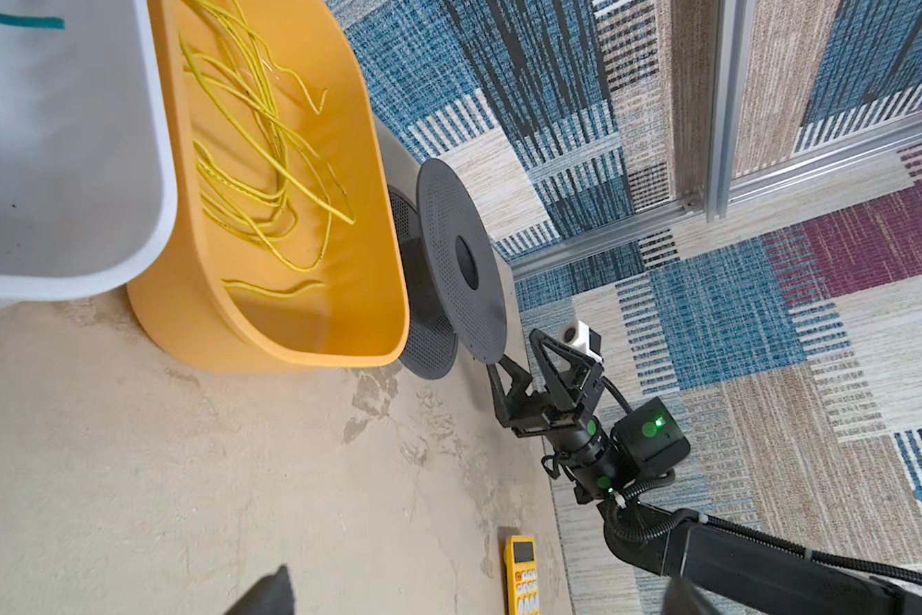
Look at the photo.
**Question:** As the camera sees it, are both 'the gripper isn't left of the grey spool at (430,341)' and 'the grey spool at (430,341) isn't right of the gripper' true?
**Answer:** yes

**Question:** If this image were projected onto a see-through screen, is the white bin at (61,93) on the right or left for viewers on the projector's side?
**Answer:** left

